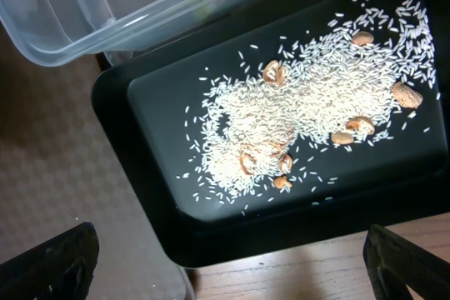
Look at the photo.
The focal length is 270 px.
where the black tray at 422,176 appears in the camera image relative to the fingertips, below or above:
above
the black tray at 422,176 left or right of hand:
right
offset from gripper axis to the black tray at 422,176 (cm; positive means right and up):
[17.0, -4.9]
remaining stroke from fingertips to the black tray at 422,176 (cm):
13.4
